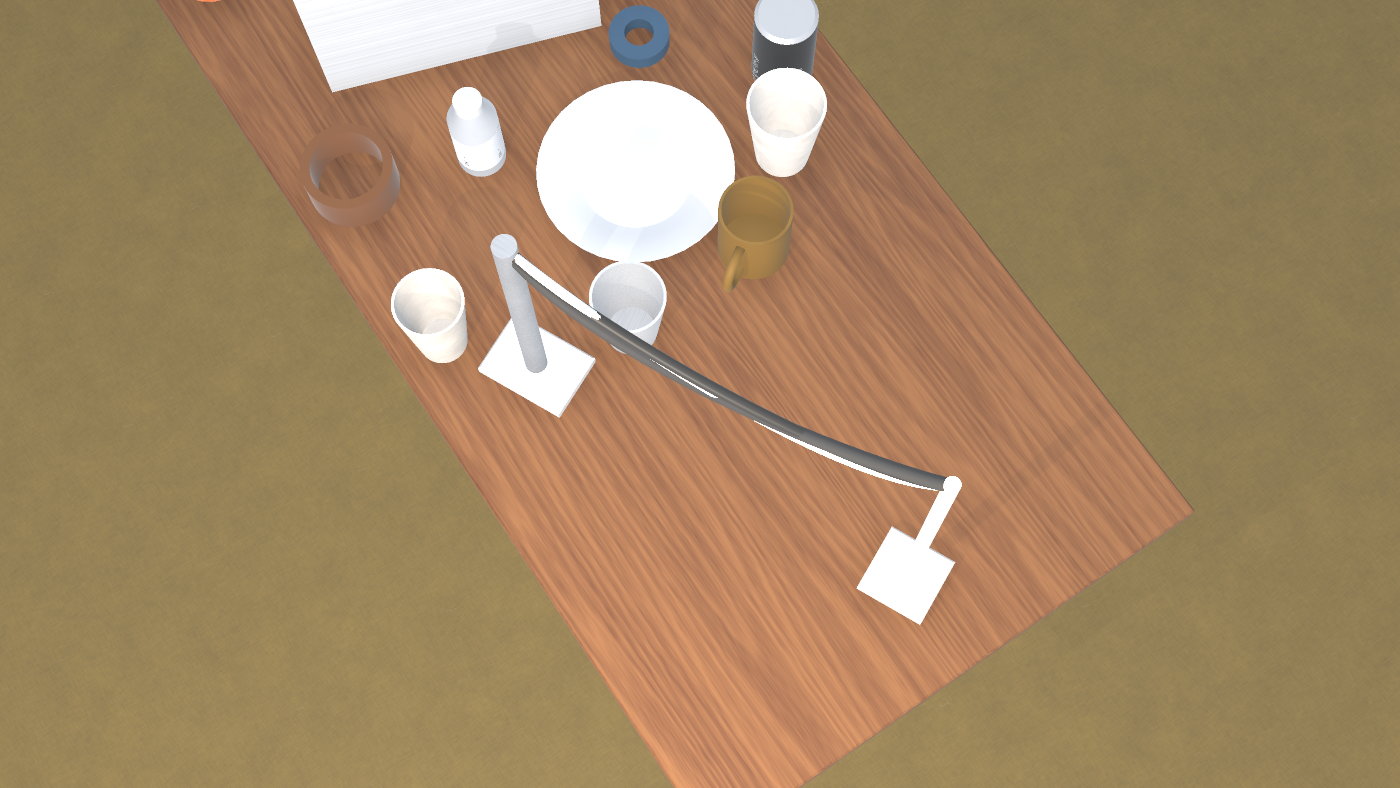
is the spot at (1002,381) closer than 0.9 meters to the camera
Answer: no
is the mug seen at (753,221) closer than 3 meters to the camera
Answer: yes
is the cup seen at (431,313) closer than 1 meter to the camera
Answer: no
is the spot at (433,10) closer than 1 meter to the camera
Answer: no
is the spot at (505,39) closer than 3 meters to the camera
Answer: yes
